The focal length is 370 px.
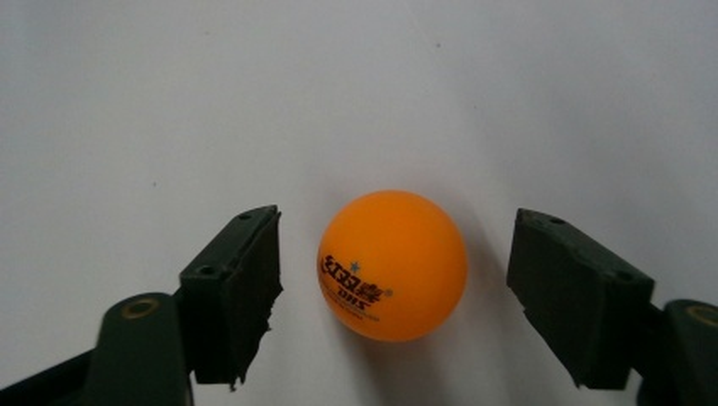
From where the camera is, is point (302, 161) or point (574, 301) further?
point (302, 161)

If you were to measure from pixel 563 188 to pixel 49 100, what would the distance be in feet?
0.742

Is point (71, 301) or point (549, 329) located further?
point (71, 301)

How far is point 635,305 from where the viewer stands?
0.062m

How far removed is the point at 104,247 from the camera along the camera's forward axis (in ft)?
0.481

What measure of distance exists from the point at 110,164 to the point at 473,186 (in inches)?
5.89

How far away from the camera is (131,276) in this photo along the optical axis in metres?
0.141

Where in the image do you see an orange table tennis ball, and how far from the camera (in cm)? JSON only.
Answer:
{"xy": [392, 263], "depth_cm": 8.3}

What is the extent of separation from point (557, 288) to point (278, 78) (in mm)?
128

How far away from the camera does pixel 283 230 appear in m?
0.134

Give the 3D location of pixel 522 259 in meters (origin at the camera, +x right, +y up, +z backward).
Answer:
(0.039, -0.013, -0.087)

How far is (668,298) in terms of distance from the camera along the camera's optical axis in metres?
0.104

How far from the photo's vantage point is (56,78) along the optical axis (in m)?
0.179

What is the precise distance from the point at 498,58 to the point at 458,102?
2.3cm

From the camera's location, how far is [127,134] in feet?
0.526

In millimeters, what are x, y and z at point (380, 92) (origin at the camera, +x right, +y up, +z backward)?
(8, 42, -141)

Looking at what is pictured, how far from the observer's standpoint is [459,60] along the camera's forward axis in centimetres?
13.9

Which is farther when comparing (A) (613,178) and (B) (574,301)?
(A) (613,178)
